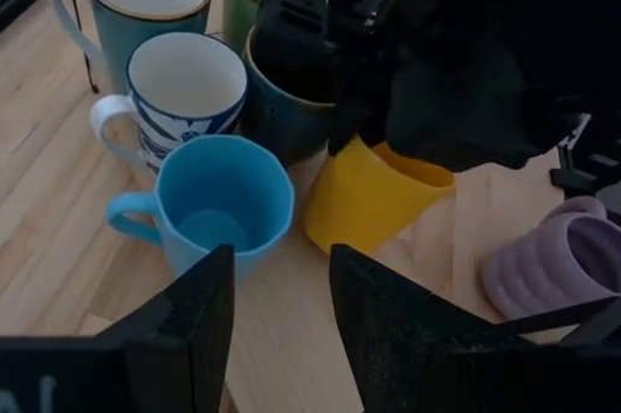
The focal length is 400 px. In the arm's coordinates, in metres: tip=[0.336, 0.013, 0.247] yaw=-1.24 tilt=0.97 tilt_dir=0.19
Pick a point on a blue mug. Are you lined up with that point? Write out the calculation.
Blue mug: at (224, 205)
Going straight down, the gripper lands at: (202, 395)
Gap right in the picture ≈ 0.001 m
Gap up in the picture ≈ 0.132 m
Picture right, in the arm's axes = (cos(yaw), sin(yaw)) = (cos(-1.24), sin(-1.24)) = (0.325, -0.946)
Picture up, in the arm's axes = (-sin(yaw), cos(yaw)) = (0.946, 0.325)
Move = gap right * picture right + gap up * picture up = 0.001 * (0.325, -0.946) + 0.132 * (0.946, 0.325) = (0.125, 0.042) m
Target = tip + move = (0.336, 0.013) + (0.125, 0.042) = (0.461, 0.055) m
Length of the move = sqrt(0.125^2 + 0.042^2) = 0.132 m
Lined up (within 0.02 m)? 0.132 >= 0.02, so no
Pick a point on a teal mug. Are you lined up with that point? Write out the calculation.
Teal mug: at (146, 9)
Going straight down, the gripper lands at: (202, 395)
Gap right in the picture ≈ -0.073 m
Gap up in the picture ≈ 0.219 m
Picture right, in the arm's axes = (cos(yaw), sin(yaw)) = (cos(-1.24), sin(-1.24)) = (0.325, -0.946)
Picture up, in the arm's axes = (-sin(yaw), cos(yaw)) = (0.946, 0.325)
Move = gap right * picture right + gap up * picture up = -0.073 * (0.325, -0.946) + 0.219 * (0.946, 0.325) = (0.183, 0.140) m
Target = tip + move = (0.336, 0.013) + (0.183, 0.140) = (0.519, 0.153) m
Length of the move = sqrt(0.183^2 + 0.140^2) = 0.230 m
Lined up (within 0.02 m)? 0.230 >= 0.02, so no
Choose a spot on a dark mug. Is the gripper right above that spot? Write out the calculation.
Dark mug: at (285, 95)
Going straight down, the gripper lands at: (202, 395)
Gap right in the picture ≈ 0.029 m
Gap up in the picture ≈ 0.164 m
Picture right, in the arm's axes = (cos(yaw), sin(yaw)) = (cos(-1.24), sin(-1.24)) = (0.325, -0.946)
Picture up, in the arm's axes = (-sin(yaw), cos(yaw)) = (0.946, 0.325)
Move = gap right * picture right + gap up * picture up = 0.029 * (0.325, -0.946) + 0.164 * (0.946, 0.325) = (0.165, 0.026) m
Target = tip + move = (0.336, 0.013) + (0.165, 0.026) = (0.501, 0.039) m
Length of the move = sqrt(0.165^2 + 0.026^2) = 0.167 m
Lined up (within 0.02 m)? 0.167 >= 0.02, so no
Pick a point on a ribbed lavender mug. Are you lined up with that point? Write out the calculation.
Ribbed lavender mug: at (566, 260)
Going straight down, the gripper lands at: (202, 395)
Gap right in the picture ≈ 0.284 m
Gap up in the picture ≈ 0.095 m
Picture right, in the arm's axes = (cos(yaw), sin(yaw)) = (cos(-1.24), sin(-1.24)) = (0.325, -0.946)
Picture up, in the arm's axes = (-sin(yaw), cos(yaw)) = (0.946, 0.325)
Move = gap right * picture right + gap up * picture up = 0.284 * (0.325, -0.946) + 0.095 * (0.946, 0.325) = (0.182, -0.238) m
Target = tip + move = (0.336, 0.013) + (0.182, -0.238) = (0.518, -0.225) m
Length of the move = sqrt(0.182^2 + (-0.238)^2) = 0.300 m
Lined up (within 0.02 m)? 0.300 >= 0.02, so no
